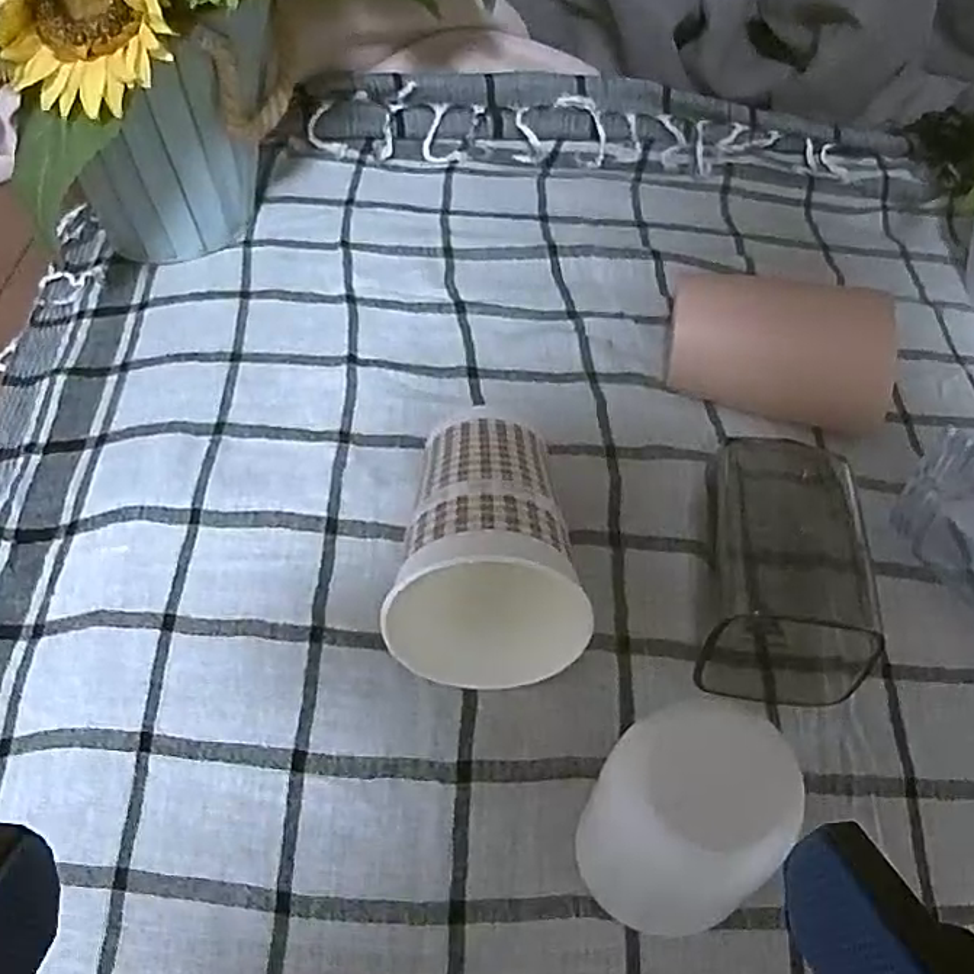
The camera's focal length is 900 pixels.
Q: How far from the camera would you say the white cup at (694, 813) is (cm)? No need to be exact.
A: 24 centimetres
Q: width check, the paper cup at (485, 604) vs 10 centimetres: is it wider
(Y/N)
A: N
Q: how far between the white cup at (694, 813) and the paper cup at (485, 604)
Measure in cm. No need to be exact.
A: 10 centimetres
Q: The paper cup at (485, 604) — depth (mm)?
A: 302 millimetres
